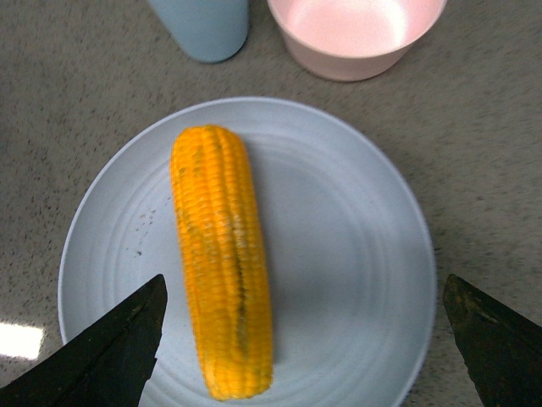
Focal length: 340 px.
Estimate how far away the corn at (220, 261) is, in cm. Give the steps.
Actual size ≈ 4.3 cm
Opposite edges: (184, 267), (263, 256)
Size in the image = sqrt((263 - 184)^2 + (267 - 256)^2) = 80 px
Depth = focal length * actual size / size in the image = 340 * 4.3 / 80 = 18.3 cm
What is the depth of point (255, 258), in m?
0.183
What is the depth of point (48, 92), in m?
0.271
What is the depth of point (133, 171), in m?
0.224
